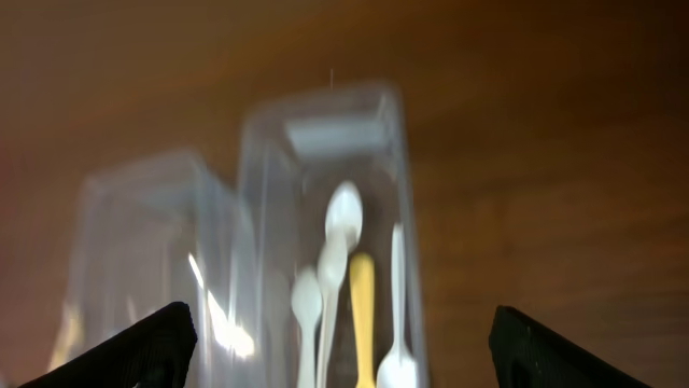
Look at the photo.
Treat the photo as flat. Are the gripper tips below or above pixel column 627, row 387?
In the photo, the gripper tips are above pixel column 627, row 387.
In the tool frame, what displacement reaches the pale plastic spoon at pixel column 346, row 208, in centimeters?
The gripper should go 0.3 centimeters to the right, 8.2 centimeters down and 22.7 centimeters forward.
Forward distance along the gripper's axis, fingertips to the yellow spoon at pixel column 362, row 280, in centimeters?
Approximately 18.5 centimeters.
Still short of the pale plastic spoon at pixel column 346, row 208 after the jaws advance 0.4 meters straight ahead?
nope
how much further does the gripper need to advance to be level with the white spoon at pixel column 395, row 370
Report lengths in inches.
5.2 inches or so.
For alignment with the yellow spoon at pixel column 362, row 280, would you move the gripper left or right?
Going by the photo, right.
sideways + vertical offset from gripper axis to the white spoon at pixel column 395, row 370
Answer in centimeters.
To center the white spoon at pixel column 395, row 370 on the tool axis, the gripper moves 4.4 centimeters to the right and 18.4 centimeters down.
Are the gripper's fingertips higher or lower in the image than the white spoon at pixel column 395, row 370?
The gripper's fingertips are higher in the image.
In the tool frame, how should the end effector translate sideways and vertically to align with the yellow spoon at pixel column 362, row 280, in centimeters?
Aligning the claw with the yellow spoon at pixel column 362, row 280 in the gripper's own frame takes 1.8 centimeters to the right and 13.4 centimeters down.
